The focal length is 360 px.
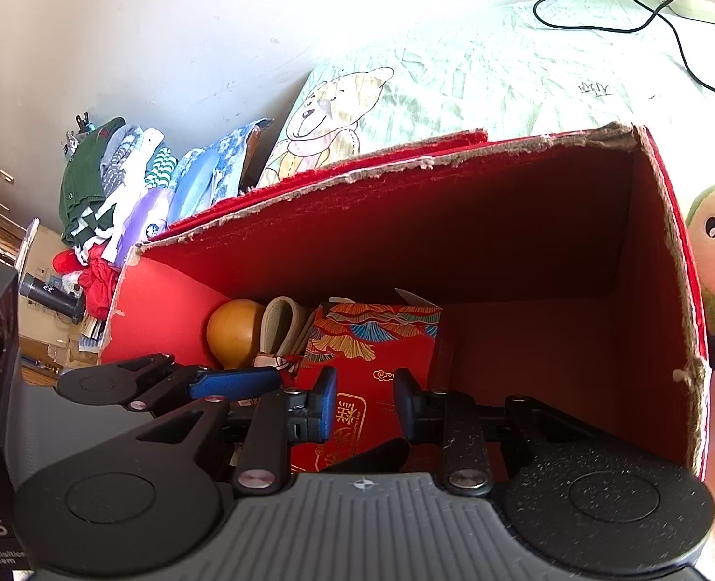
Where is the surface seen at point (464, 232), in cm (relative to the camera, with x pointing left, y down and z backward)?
(-4.4, -2.4, -14.2)

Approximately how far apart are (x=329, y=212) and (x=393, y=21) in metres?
0.437

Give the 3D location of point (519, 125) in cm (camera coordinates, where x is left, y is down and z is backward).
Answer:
(-13.2, -13.5, -25.2)

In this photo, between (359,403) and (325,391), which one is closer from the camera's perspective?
(325,391)

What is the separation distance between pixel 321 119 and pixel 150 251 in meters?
0.281

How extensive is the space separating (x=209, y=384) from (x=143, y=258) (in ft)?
0.389

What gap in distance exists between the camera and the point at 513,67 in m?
0.280

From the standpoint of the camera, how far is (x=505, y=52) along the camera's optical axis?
294mm

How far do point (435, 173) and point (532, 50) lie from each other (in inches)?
11.91

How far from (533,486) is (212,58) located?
691mm

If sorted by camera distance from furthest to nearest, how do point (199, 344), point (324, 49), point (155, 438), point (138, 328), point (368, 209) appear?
point (324, 49)
point (199, 344)
point (138, 328)
point (368, 209)
point (155, 438)

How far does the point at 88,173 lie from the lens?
491mm

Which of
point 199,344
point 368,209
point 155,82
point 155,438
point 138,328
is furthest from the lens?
point 155,82

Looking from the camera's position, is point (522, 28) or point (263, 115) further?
point (263, 115)

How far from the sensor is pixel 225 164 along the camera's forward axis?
20.58 inches

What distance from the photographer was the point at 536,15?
0.278m

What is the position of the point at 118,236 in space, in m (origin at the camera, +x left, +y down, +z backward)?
(0.401, -0.089, -0.502)

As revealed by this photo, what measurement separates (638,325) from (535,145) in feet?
0.257

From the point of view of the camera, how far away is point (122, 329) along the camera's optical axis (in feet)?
0.694

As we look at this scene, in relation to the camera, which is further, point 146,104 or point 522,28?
point 146,104

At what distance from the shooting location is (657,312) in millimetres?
79

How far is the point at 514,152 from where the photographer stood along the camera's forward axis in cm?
9.7

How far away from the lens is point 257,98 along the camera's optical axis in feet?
1.918
